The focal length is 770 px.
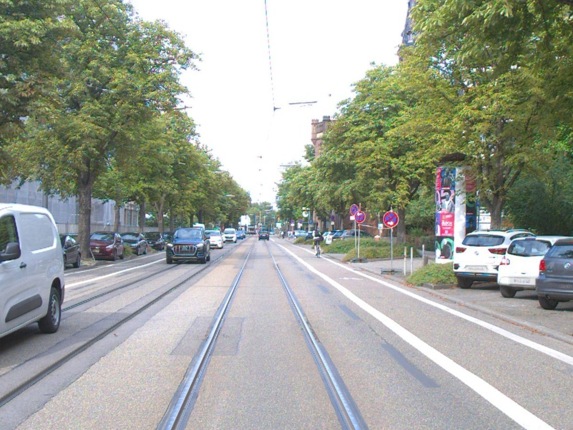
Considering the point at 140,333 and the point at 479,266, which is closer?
the point at 140,333

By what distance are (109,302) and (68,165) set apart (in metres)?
23.0

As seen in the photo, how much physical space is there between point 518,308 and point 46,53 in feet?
54.5

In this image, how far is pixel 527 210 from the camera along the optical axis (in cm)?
3333

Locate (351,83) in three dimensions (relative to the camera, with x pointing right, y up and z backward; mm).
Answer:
(3944, 7618, -47180)

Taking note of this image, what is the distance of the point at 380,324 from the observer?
13.0 metres

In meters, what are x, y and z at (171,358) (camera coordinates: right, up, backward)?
(-1.36, -1.63, -9.13)

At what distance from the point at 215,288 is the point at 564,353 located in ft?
38.1

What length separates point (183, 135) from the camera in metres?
65.5

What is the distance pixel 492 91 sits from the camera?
24.9 metres

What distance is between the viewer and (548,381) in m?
8.25

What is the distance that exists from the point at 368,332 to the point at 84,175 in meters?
27.9

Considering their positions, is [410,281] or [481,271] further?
[410,281]

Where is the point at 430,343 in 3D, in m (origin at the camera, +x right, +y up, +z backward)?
(2.04, -1.74, -10.99)

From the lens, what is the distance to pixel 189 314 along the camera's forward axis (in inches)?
551

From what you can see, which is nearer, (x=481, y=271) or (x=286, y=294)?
(x=286, y=294)

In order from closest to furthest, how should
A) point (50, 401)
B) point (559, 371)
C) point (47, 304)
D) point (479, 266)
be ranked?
point (50, 401) → point (559, 371) → point (47, 304) → point (479, 266)

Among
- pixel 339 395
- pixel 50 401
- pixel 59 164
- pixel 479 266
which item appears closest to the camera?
pixel 50 401

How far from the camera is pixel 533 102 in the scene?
23.9 metres

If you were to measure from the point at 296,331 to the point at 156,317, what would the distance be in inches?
116

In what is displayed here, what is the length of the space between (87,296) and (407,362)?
10.5 metres

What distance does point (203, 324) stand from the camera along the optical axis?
12.5 m

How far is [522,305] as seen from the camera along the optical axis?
17.0 metres
